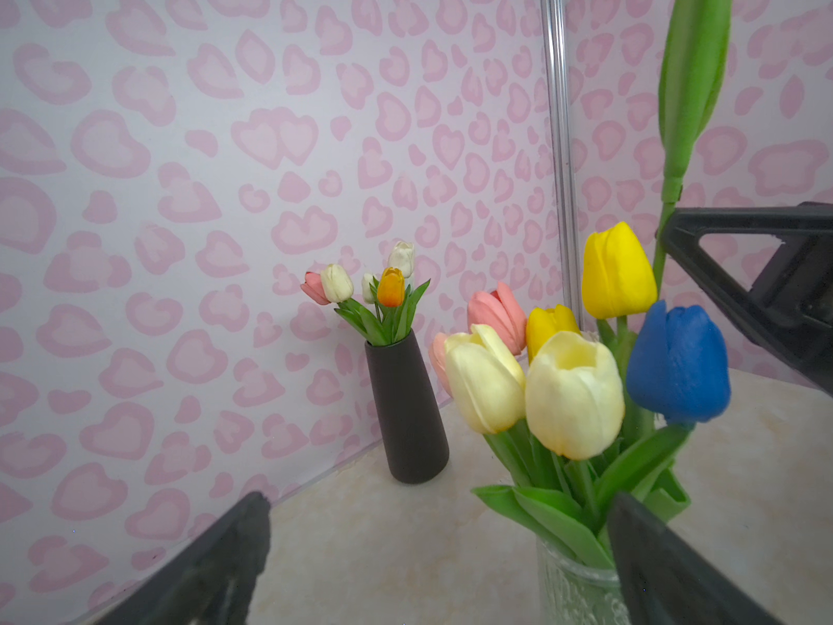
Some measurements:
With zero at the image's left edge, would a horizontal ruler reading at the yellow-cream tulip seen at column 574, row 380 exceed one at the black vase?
yes
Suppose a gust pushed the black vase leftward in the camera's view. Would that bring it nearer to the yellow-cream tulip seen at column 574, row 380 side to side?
no
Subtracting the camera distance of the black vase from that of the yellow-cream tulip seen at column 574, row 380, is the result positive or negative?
negative
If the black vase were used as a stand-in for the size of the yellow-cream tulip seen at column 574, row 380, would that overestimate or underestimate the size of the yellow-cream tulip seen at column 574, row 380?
overestimate
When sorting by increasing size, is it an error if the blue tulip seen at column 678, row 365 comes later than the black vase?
yes
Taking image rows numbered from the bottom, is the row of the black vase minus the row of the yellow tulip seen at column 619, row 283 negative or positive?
negative
